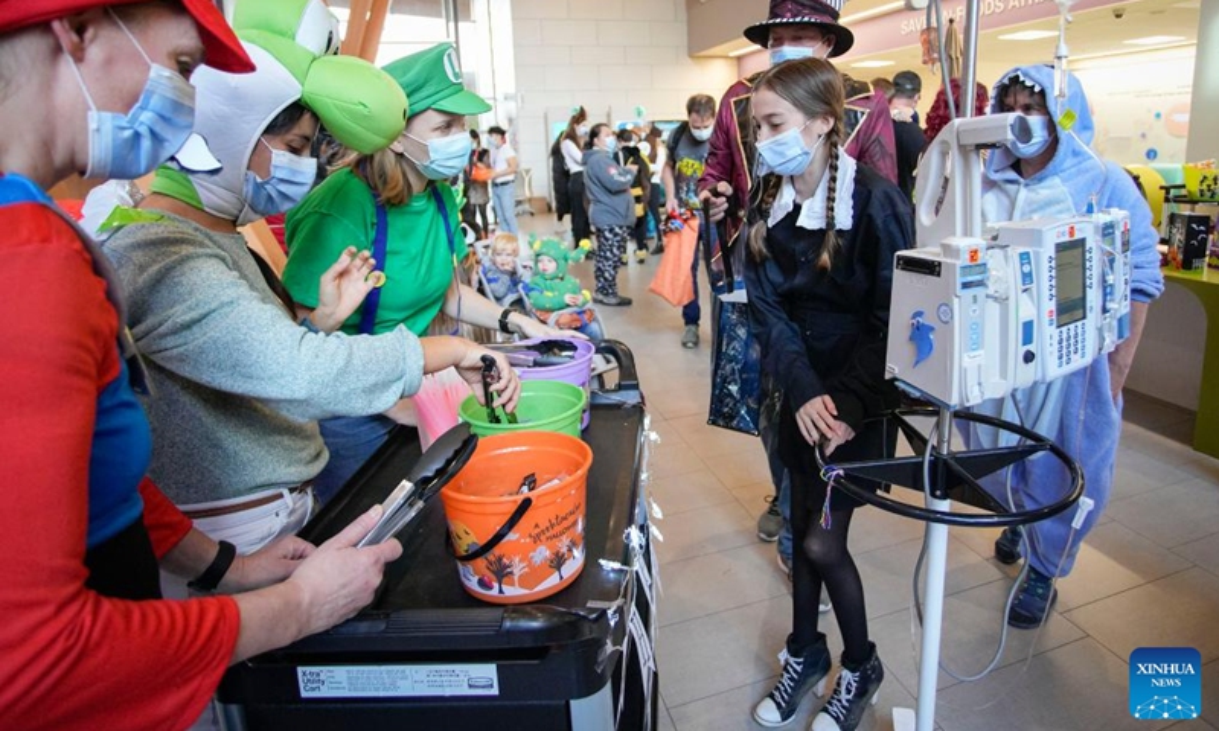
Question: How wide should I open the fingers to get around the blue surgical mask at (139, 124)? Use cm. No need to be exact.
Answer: 14 cm

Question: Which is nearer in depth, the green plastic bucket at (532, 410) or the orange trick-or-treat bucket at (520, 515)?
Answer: The orange trick-or-treat bucket

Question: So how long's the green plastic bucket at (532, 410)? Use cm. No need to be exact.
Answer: 20 cm

